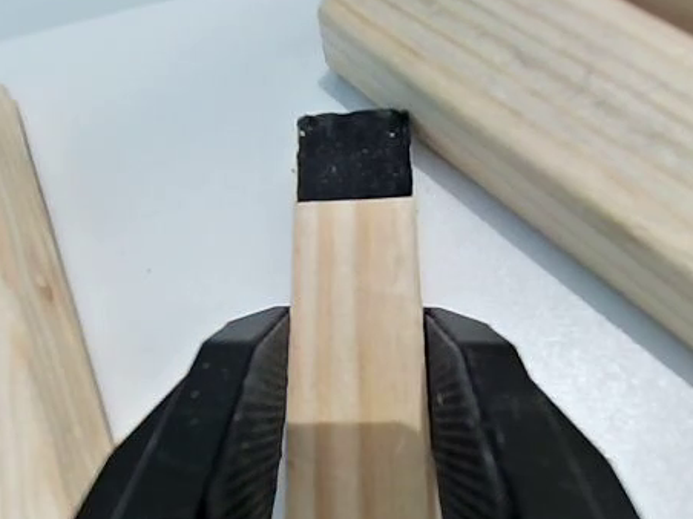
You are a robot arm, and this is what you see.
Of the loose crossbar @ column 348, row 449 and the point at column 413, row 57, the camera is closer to the loose crossbar @ column 348, row 449.
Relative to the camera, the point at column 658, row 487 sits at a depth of seventy-six millimetres.
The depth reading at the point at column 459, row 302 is ninety-six millimetres.
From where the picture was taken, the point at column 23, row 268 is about one hundred seven millimetres away.
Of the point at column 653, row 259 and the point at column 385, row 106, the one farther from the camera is the point at column 385, row 106.
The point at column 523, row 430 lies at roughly fifty-nine millimetres from the camera.
